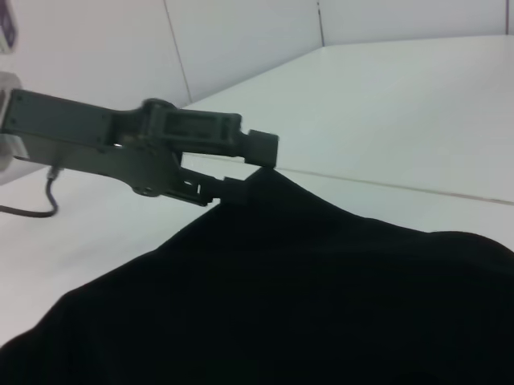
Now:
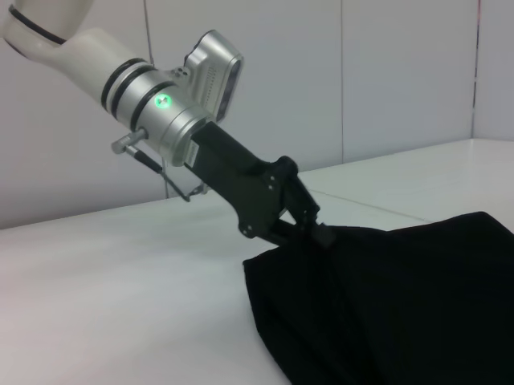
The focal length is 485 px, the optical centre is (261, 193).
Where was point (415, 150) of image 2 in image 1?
[268, 70]
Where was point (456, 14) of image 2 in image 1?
out of view
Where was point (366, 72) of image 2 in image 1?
out of view
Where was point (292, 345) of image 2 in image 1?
out of view
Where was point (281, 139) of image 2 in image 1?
[109, 89]
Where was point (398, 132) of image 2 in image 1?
[246, 54]
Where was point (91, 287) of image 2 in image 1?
out of view
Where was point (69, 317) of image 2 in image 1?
out of view
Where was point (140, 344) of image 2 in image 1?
out of view
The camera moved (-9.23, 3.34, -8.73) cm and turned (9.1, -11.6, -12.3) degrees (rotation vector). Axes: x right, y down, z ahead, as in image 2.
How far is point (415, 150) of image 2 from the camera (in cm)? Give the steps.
Same point in image 1: (268, 70)
Lens distortion: small
With the camera's turn undone = (268, 70) rotated by (-9.1, 11.6, 12.3) degrees = (384, 162)
Parallax in x = 384 - 415 = -31 px
Pixels from centre = 384 - 261 = 123 px
Depth = (focal length × move right - pixels from centre × move ahead) / parallax = (485 × (-9.23) - 123 × (-8.73)) / (-31) = (-4476.55 - (-1073.79)) / (-31) = -3402.76 / (-31) = 109.8 cm
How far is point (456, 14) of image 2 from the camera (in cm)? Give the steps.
Same point in image 1: out of view, so can't triangulate
Depth by eye ≈ 110.7 cm
